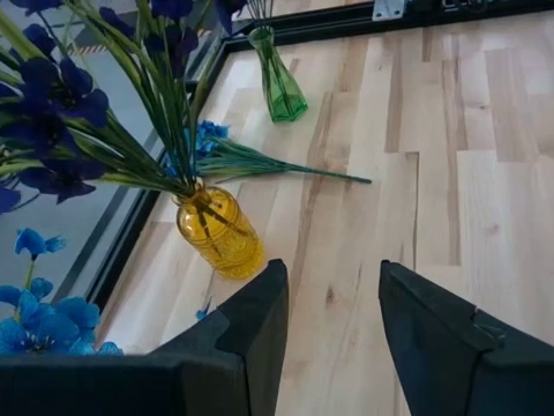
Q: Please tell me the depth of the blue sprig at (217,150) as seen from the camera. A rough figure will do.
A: Its depth is about 54 cm.
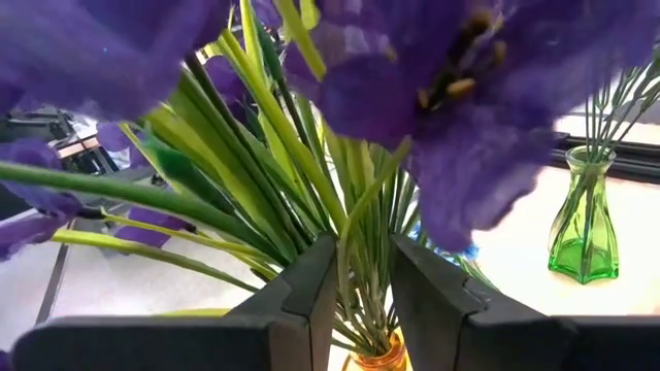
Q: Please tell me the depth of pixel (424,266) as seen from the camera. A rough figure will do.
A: Its depth is about 8 cm.
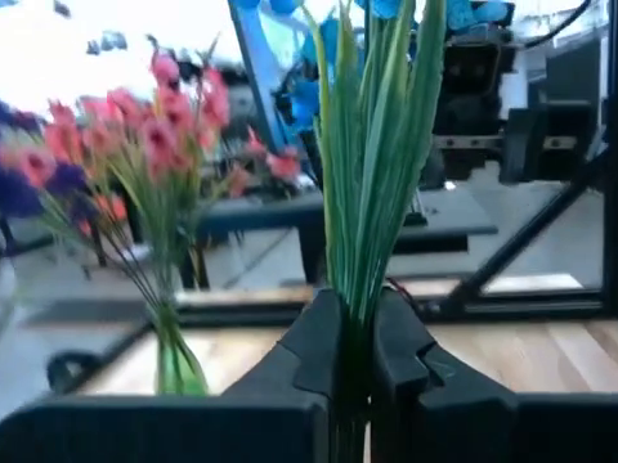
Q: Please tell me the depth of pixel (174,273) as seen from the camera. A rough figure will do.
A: Its depth is about 47 cm.
